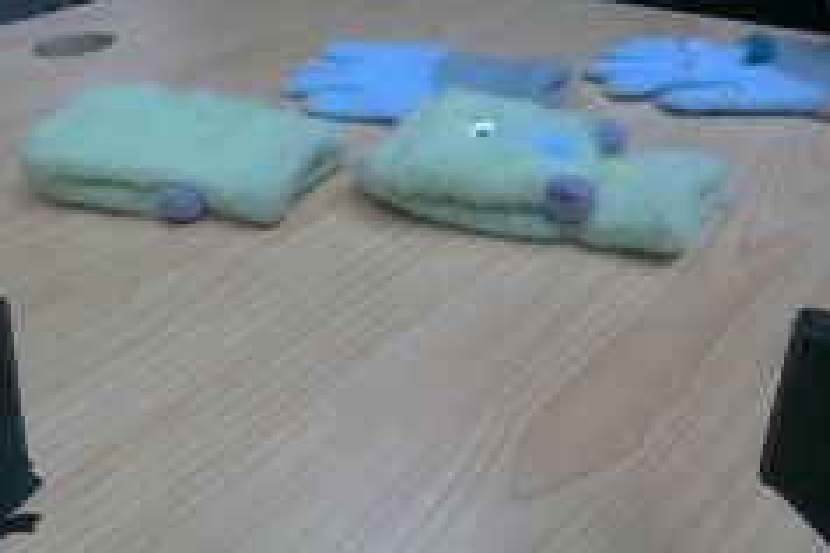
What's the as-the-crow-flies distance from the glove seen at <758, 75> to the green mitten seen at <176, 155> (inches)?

9.9 inches

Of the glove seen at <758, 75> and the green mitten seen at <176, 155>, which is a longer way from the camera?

the glove

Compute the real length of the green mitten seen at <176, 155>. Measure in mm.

113 millimeters

